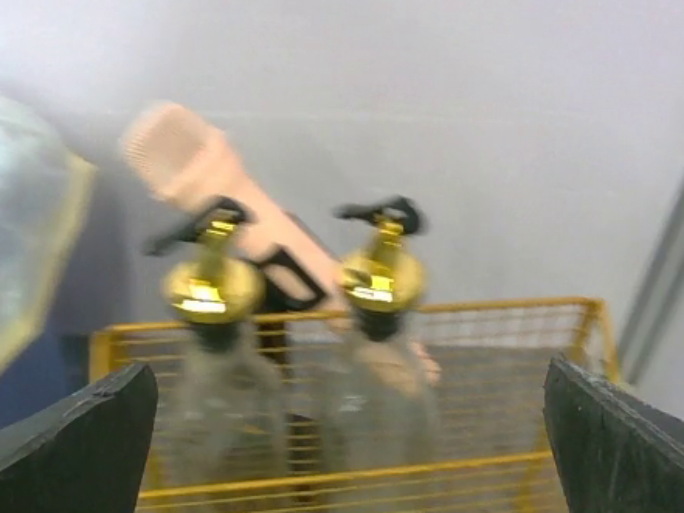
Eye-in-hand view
Would you say the spot at pixel (608,457) is behind the spot at pixel (537,349), depth-wise, from the camera's view?
Answer: no
depth of the spot at pixel (349,442)
No need to be exact. Answer in a sentence.
Answer: It's about 31 centimetres away.
I need the actual distance from the spot at pixel (349,442) to the spot at pixel (252,151), not the on-screen one. No need to be exact. Tell me briefly.
Answer: Looks like 29 centimetres.
need distance the spot at pixel (13,506) to the spot at pixel (608,457)
No need to be exact. Tell me briefly.
Answer: roughly 9 centimetres
Pick the farther one: the spot at pixel (190,84) or the spot at pixel (517,332). Tell me briefly.
Answer: The spot at pixel (517,332), I'd say.
How far are the spot at pixel (537,349) and the spot at pixel (517,332) from each other? No need to be exact. Tell me briefly.
Answer: Roughly 3 centimetres in a straight line.
Identify whichever of the spot at pixel (252,151) and the spot at pixel (13,506) lies farther from the camera. Tell me briefly.
Answer: Probably the spot at pixel (252,151).
